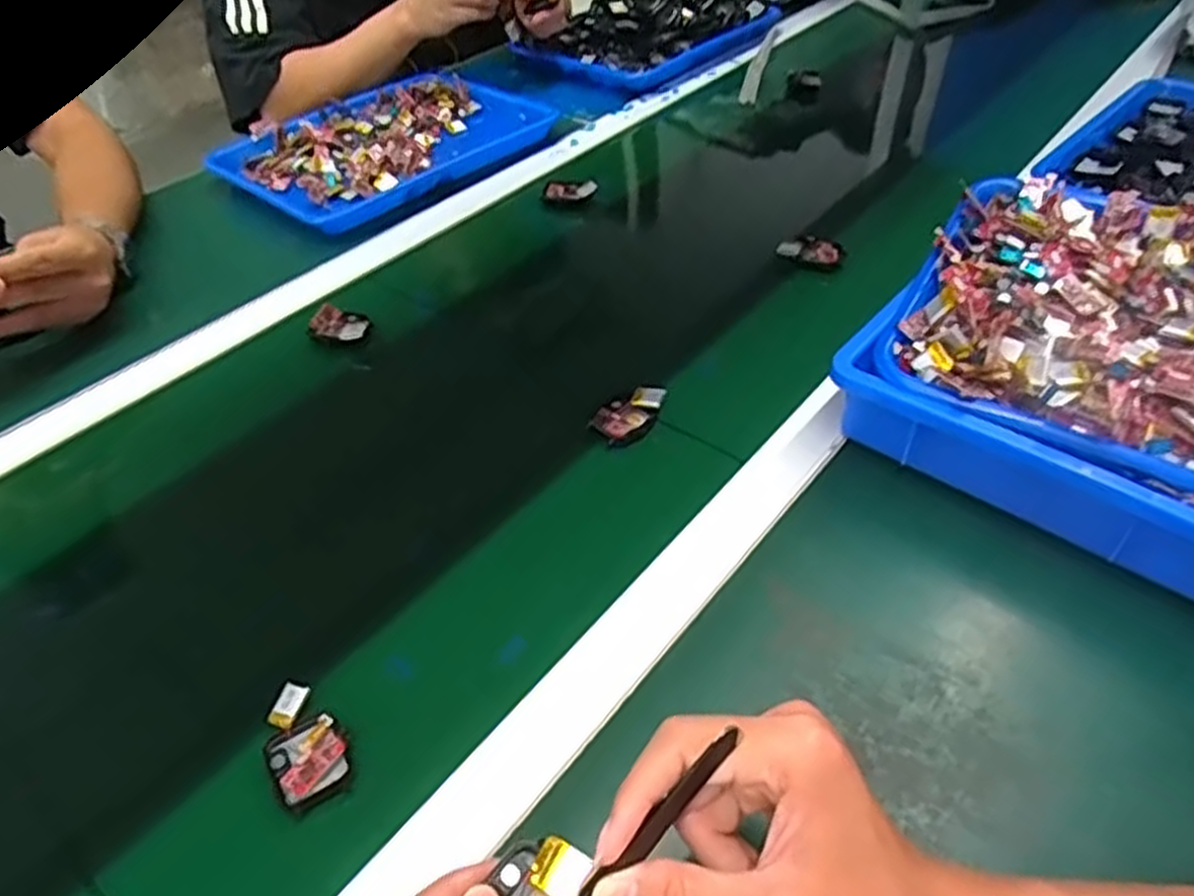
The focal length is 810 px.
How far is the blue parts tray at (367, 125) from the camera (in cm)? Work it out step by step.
Endpoints: (205, 165), (558, 114)
Physical size ≈ 39.3 cm
Size in the image = sqrt((558 - 205)^2 + (165 - 114)^2) = 357 px
Distance = focal length * physical size / size in the image = 810 * 39.3 / 357 = 89.2 cm
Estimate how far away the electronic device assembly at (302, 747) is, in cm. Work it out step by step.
Endpoints: (300, 683), (300, 810)
Physical size ≈ 6.3 cm
Size in the image = 810 - 683 = 127 px
Distance = focal length * physical size / size in the image = 810 * 6.3 / 127 = 40.2 cm
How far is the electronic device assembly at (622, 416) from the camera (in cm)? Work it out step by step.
Endpoints: (593, 431), (666, 389)
Physical size ≈ 6.0 cm
Size in the image = sqrt((666 - 593)^2 + (431 - 389)^2) = 84 px
Distance = focal length * physical size / size in the image = 810 * 6.0 / 84 = 57.9 cm
